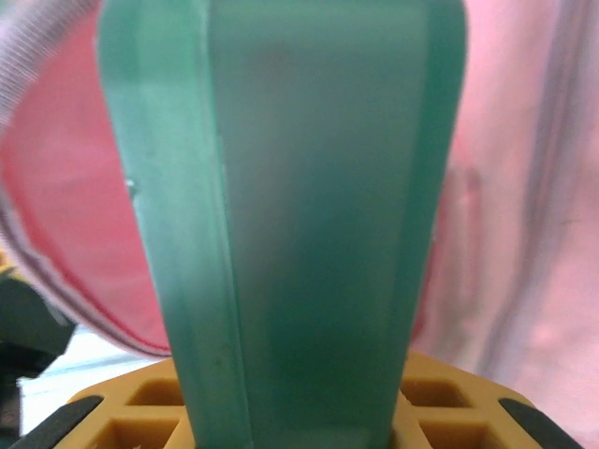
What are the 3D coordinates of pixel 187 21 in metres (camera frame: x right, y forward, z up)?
(-0.011, 0.038, 0.021)

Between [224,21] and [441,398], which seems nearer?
[224,21]

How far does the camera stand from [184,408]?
0.198ft

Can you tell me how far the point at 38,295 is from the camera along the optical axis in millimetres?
166

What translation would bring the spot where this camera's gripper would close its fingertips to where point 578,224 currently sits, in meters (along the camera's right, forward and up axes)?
(0.130, 0.076, 0.033)

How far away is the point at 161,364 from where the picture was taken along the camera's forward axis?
2.97 inches

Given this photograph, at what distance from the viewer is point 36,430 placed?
55 mm

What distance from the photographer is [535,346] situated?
195 mm

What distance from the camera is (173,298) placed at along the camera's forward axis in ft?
0.161

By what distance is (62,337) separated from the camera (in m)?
0.182

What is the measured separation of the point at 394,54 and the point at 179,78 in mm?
24

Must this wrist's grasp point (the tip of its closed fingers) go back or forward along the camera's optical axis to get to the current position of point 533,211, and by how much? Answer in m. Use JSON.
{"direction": "forward", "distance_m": 0.082}

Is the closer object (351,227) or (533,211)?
(351,227)

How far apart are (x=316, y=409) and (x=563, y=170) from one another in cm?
17.2

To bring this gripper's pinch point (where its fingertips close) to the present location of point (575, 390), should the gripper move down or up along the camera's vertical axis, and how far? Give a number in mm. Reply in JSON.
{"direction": "down", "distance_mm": 50}

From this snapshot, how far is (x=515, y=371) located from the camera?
0.201 metres

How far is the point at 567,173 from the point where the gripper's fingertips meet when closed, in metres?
0.154

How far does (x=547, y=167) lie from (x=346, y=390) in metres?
0.168

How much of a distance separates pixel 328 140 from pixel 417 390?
0.055 metres

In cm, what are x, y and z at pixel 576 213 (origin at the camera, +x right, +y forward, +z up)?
(12.9, 16.9, 0.4)

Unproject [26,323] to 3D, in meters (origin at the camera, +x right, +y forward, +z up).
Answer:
(-0.123, 0.166, -0.046)

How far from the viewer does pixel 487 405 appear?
2.39 inches

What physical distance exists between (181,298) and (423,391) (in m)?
0.051

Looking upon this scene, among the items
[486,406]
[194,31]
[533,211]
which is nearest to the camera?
[194,31]

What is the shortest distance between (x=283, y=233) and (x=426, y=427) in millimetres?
40

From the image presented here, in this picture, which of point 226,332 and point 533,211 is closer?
point 226,332

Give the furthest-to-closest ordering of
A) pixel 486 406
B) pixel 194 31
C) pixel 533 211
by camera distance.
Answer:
pixel 533 211, pixel 486 406, pixel 194 31
